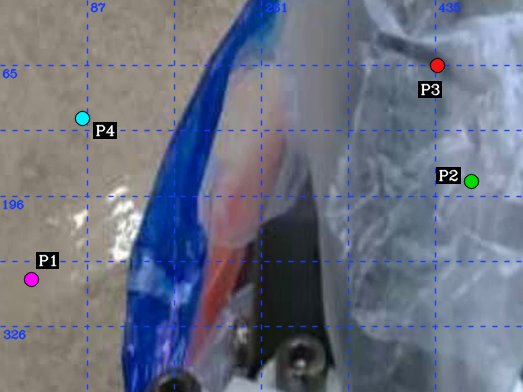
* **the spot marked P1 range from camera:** 0.43 meters
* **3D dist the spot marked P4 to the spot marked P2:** 0.42 meters
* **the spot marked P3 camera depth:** 0.10 meters
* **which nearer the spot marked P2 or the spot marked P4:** the spot marked P2
